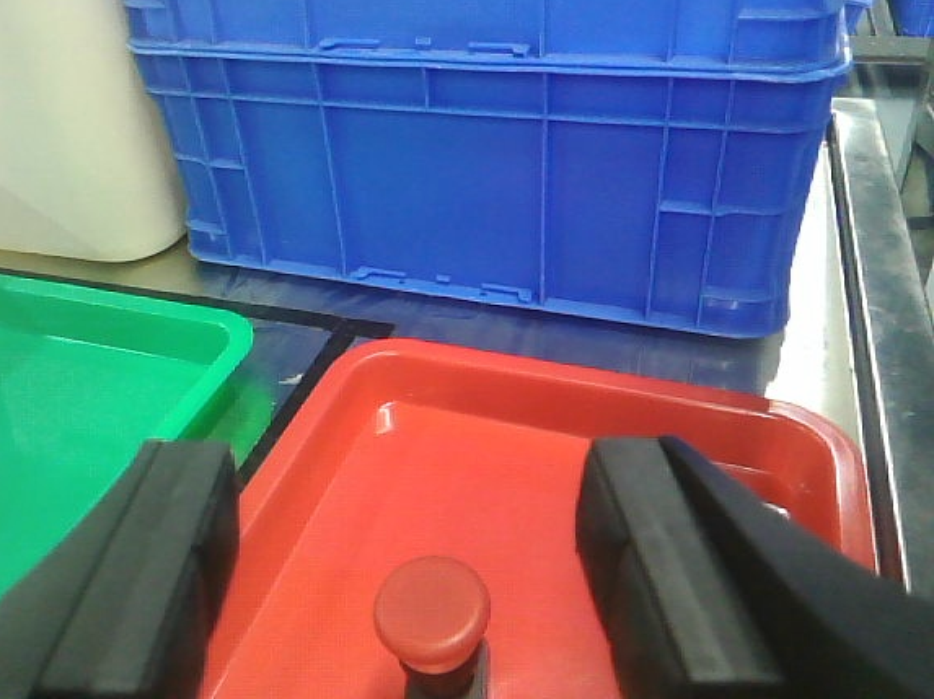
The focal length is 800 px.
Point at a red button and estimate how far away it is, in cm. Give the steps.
Location: (432, 602)
Endpoints: (393, 572), (474, 653)
Size in the image = sqrt((474 - 393)^2 + (653 - 572)^2) = 115 px
True size: about 3.6 cm
Depth = focal length * true size / size in the image = 800 * 3.6 / 115 = 25.0 cm
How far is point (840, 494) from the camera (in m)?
0.343
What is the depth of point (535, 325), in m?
0.509
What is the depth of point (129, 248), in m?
0.606
